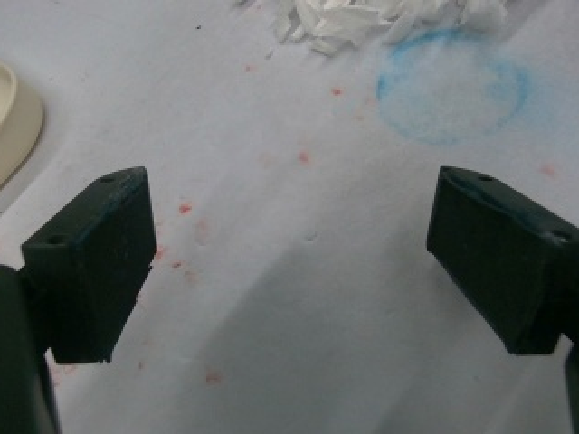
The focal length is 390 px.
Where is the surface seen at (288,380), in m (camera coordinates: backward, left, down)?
(-0.103, 0.000, 0.043)

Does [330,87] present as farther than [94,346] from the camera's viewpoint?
Yes

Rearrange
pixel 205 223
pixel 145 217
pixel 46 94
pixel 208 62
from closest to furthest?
pixel 145 217 < pixel 205 223 < pixel 208 62 < pixel 46 94

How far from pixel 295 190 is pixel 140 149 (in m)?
0.071

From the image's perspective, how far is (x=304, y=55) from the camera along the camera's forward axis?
15.4cm

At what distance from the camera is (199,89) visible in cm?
16.1

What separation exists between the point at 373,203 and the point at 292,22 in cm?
9.2

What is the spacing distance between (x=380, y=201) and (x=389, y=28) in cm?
7.3

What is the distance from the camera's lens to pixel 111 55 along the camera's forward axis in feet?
0.626

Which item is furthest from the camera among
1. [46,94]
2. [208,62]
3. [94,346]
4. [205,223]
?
[46,94]

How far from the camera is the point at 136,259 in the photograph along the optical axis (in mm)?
94

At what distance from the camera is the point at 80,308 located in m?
0.072

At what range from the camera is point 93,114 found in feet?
0.570

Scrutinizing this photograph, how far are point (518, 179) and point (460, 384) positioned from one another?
57 millimetres

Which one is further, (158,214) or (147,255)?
(158,214)

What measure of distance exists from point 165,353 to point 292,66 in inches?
4.46

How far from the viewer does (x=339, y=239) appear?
0.117 m

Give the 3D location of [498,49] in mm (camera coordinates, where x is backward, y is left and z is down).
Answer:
(-131, -68, -55)

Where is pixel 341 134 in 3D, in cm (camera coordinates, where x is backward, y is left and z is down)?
(-13.3, -1.7, -2.8)

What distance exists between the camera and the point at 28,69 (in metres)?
0.208

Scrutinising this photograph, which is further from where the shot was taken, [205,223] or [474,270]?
[205,223]

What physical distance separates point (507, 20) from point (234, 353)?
0.458 ft

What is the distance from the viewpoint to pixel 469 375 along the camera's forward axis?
0.307 feet
